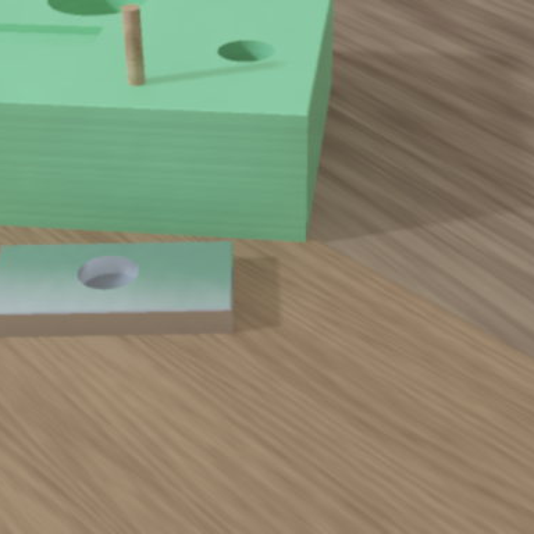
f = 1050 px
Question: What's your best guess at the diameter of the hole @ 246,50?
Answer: 20 mm

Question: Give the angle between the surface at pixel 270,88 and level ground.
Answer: 0°

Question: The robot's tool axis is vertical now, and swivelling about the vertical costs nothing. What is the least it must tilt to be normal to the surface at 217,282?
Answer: 0°

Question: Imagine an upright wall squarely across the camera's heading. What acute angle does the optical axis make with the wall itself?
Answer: 56°

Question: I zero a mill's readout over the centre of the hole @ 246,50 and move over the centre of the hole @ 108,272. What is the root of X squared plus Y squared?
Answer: 89 mm

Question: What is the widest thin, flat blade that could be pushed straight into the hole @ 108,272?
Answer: 18 mm

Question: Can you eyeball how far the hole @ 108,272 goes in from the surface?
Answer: 6 mm

